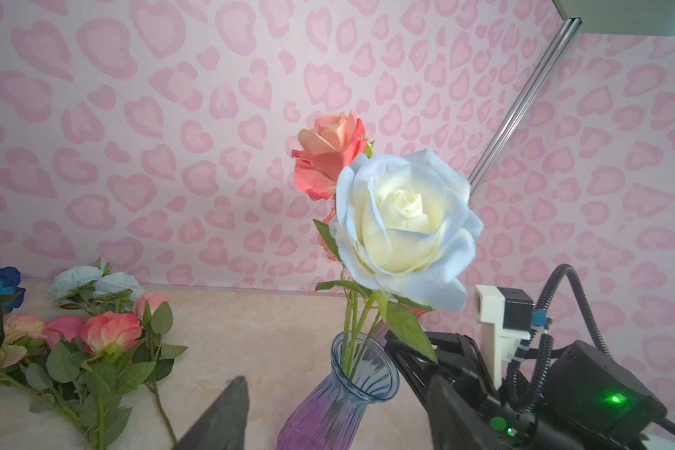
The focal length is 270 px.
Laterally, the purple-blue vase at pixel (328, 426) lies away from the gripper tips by 0.6 centimetres to the left.
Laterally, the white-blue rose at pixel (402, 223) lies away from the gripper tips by 3.8 centimetres to the right.
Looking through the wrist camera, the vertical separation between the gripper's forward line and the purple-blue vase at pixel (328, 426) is 26.8 centimetres down.
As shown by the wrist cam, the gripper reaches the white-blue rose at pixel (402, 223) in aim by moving up.
